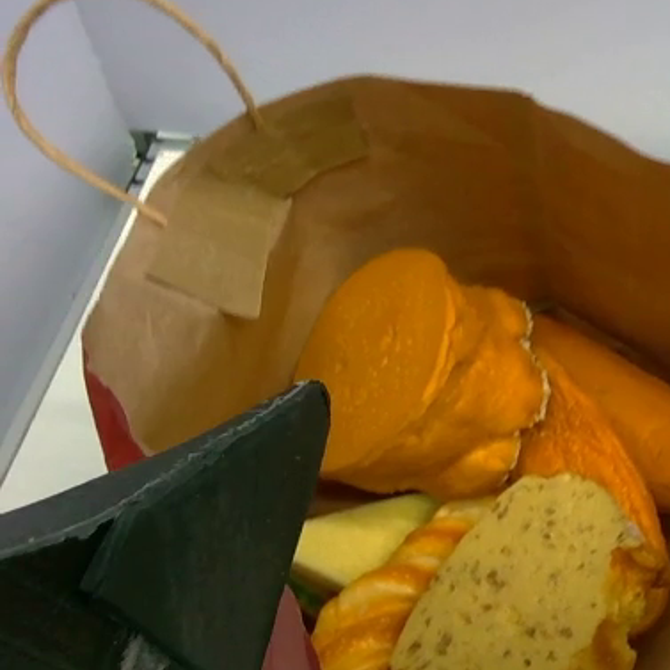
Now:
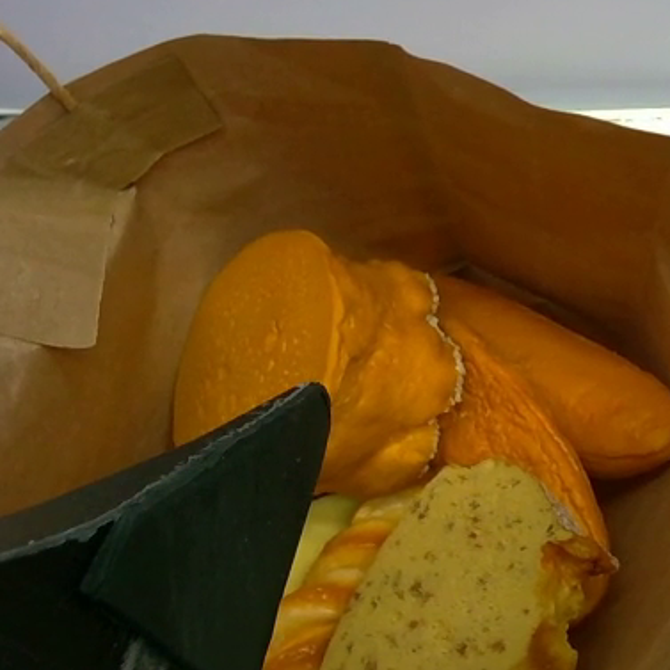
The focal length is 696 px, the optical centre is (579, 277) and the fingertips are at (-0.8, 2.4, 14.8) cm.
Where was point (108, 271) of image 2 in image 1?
[268, 261]
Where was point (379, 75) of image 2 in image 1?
[508, 121]
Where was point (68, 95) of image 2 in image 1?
[259, 115]
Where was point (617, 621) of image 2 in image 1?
out of view
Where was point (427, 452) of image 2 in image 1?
[508, 462]
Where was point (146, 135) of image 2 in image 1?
[308, 155]
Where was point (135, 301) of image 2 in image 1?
[278, 294]
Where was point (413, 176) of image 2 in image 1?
[520, 215]
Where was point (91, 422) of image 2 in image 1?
[235, 389]
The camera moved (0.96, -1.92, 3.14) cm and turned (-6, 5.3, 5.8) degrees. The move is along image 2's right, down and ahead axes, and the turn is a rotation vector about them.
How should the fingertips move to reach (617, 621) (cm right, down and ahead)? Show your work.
Same point in image 1: out of view, so can't triangulate
Depth by eye ≈ 27.6 cm
Right of the camera ≈ 1.5 cm
Down from the camera ≈ 13.8 cm
Offset = (right, down, depth) − fingertips = (1.5, 13.8, 27.6) − (-0.8, 2.4, 14.8) = (2.3, 11.4, 12.8) cm
Between the fingers? no
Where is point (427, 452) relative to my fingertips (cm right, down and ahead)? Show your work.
Same point in image 1: (508, 462)
Lens distortion: small
Corrected for the turn = (508, 462) rotated by (6, -5.3, -5.8) degrees = (460, 397)
Shift in y = 397 − 452 = -55 px
Pixels from centre = 397 − 277 = 120 px
Depth = (focal length × move down − pixels from centre × move ahead) / shift = (696 × (-1.92) − 120 × 3.14) / (-55) = (-1336.32 − 376.8) / (-55) = -1713.12 / (-55) = 31.1 cm
Right of the camera = (x − centre x) × depth / focal length = (427 − 579) × 31.1 / 696 = -6.8 cm
Down from the camera = (y − centre y) × depth / focal length = (452 − 277) × 31.1 / 696 = 7.8 cm
Offset = (right, down, depth) − fingertips = (-6.8, 7.8, 31.1) − (-0.8, 2.4, 14.8) = (-6.0, 5.4, 16.3) cm
Between the fingers? no
